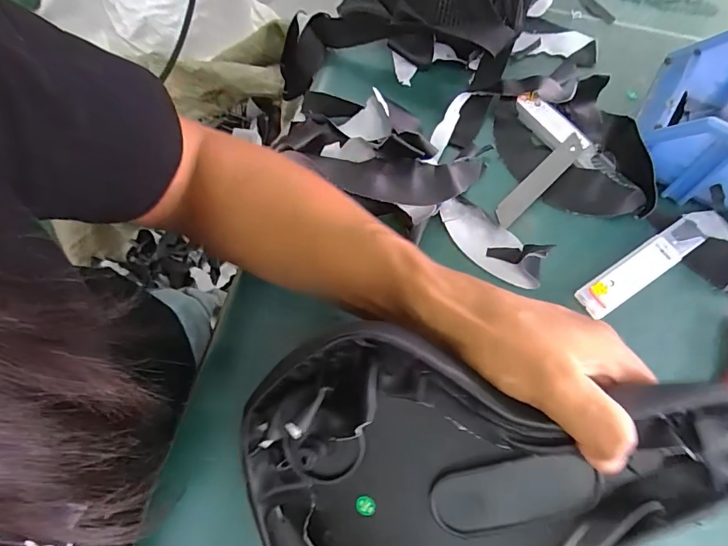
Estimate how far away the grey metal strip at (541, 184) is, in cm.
35.7
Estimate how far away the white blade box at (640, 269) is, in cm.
32.9
